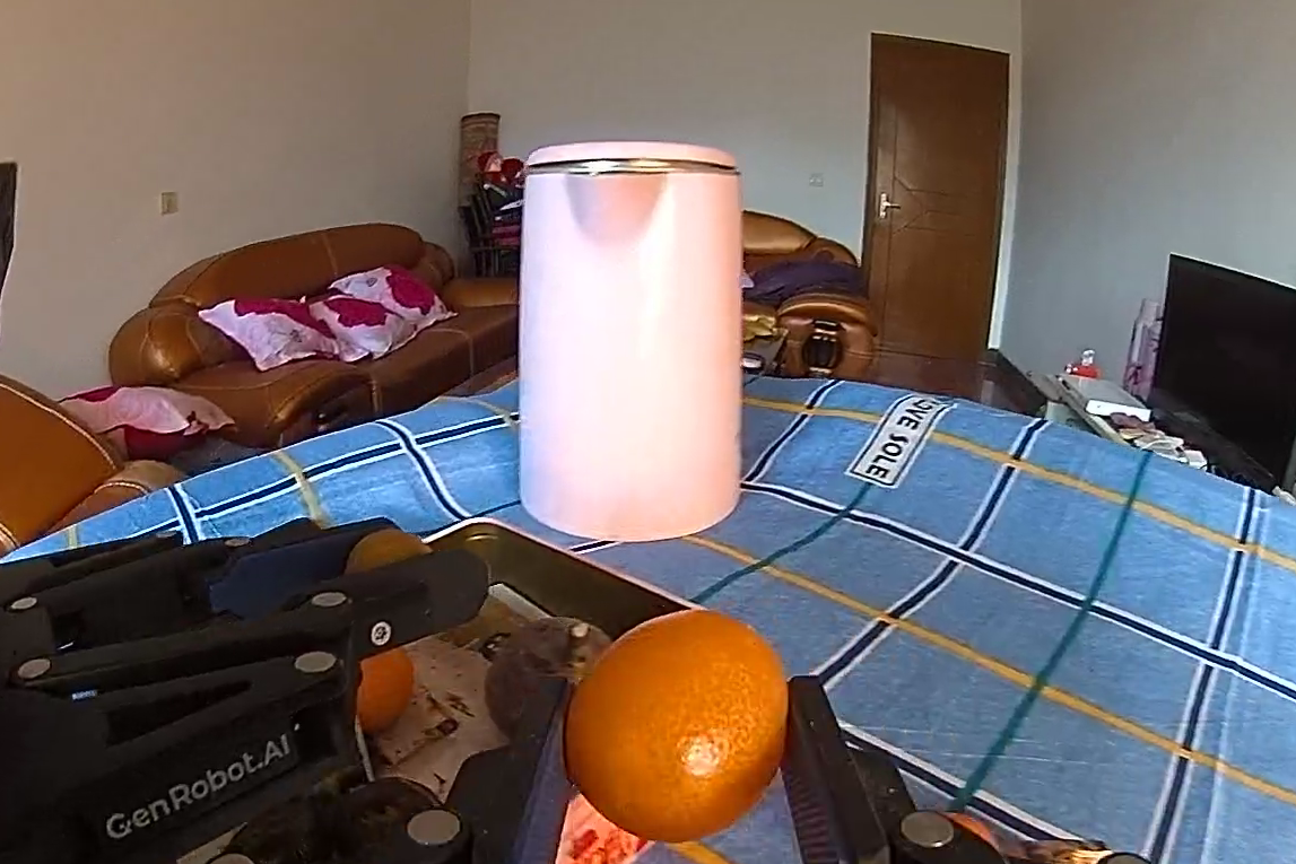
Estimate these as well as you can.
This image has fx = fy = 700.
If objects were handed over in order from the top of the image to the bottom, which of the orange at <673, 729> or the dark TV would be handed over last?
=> the orange
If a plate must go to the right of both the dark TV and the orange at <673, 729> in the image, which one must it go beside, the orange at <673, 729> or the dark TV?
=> the dark TV
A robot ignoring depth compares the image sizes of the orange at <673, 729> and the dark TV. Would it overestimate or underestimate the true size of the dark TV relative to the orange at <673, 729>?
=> underestimate
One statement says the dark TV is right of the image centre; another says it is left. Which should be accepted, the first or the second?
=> the first
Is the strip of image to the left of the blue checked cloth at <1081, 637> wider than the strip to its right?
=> yes
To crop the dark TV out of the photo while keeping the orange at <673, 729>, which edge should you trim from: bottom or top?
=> top
